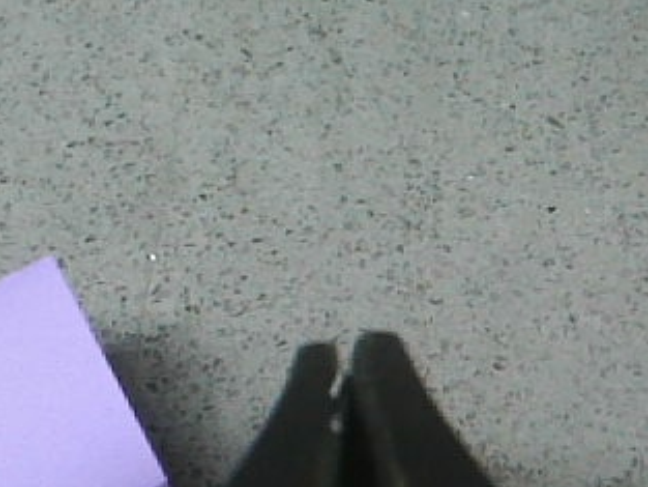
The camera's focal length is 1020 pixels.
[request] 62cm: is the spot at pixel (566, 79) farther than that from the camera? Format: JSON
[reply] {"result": false}
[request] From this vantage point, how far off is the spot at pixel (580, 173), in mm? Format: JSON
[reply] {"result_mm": 323}
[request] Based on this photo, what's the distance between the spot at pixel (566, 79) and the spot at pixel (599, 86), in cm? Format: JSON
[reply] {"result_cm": 1.1}
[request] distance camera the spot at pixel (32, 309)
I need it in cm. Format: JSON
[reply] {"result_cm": 23.1}
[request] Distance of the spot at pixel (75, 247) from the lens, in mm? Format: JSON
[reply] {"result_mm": 304}
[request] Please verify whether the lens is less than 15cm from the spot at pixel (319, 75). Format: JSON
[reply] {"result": false}
